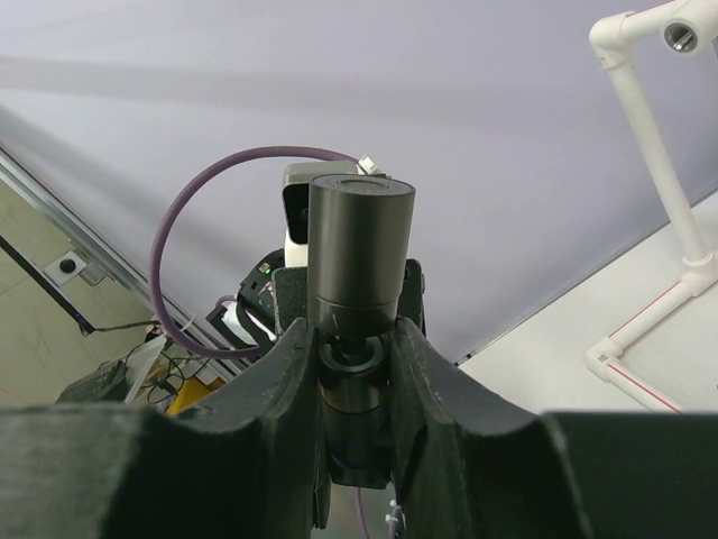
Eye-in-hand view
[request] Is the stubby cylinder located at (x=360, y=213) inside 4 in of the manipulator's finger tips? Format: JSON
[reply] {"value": true}
